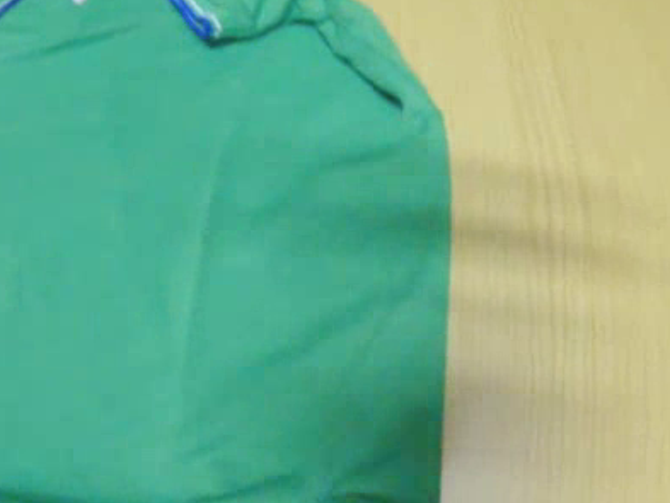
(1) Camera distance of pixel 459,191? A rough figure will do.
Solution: approximately 0.21 metres
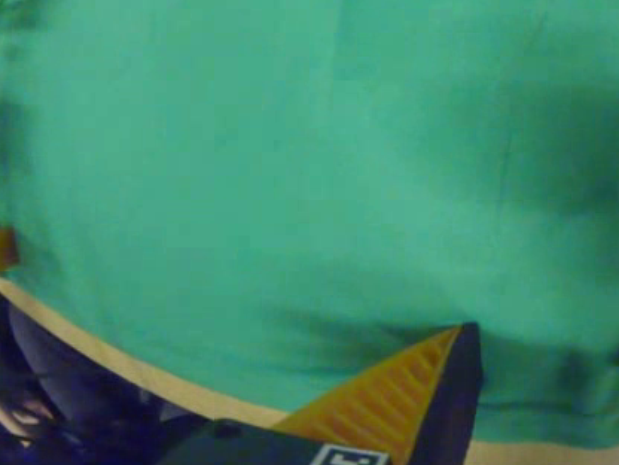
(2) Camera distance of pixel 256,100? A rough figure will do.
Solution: approximately 0.16 metres
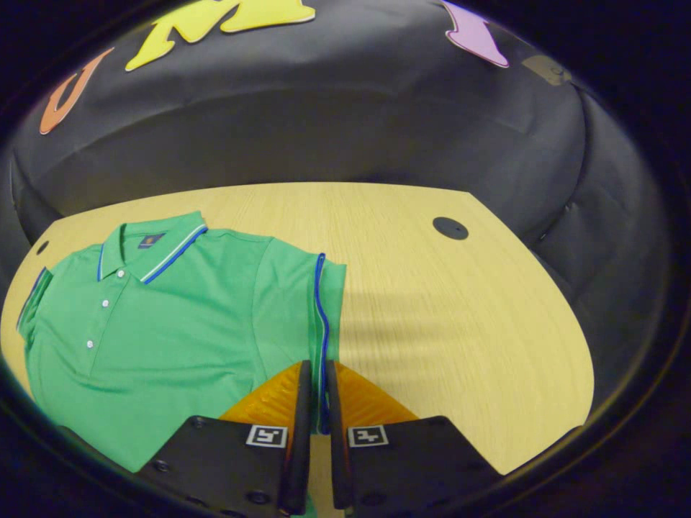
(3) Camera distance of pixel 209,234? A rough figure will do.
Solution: approximately 0.24 metres
